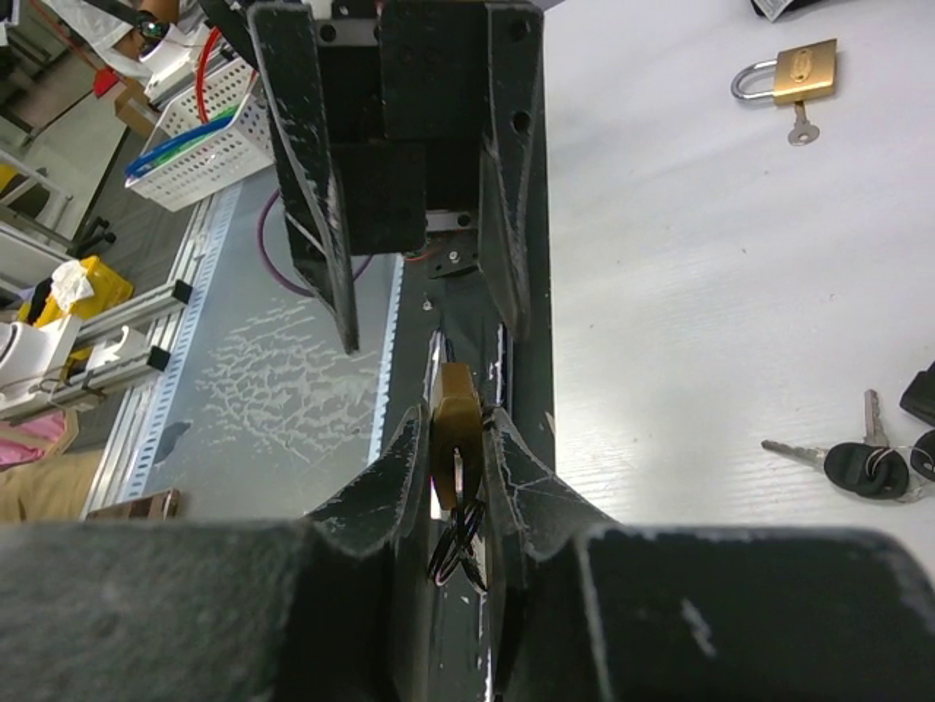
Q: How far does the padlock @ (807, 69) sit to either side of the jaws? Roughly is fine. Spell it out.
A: right twenty-six centimetres
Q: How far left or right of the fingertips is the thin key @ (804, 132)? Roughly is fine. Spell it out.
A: right twenty-five centimetres
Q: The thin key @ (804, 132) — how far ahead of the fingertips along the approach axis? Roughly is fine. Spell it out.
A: thirty-one centimetres
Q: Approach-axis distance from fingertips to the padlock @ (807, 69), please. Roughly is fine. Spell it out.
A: thirty-five centimetres
